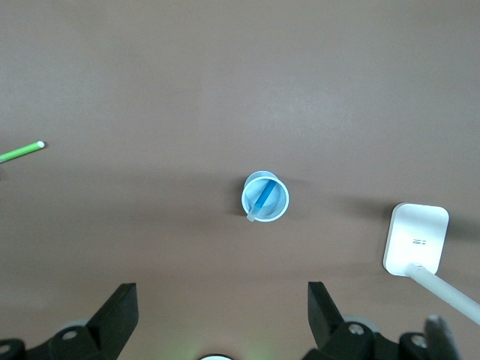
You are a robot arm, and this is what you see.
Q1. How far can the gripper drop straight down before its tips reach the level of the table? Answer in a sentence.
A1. I'd estimate 48.9 cm.

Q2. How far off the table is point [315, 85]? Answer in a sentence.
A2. Its height is 0.0 cm.

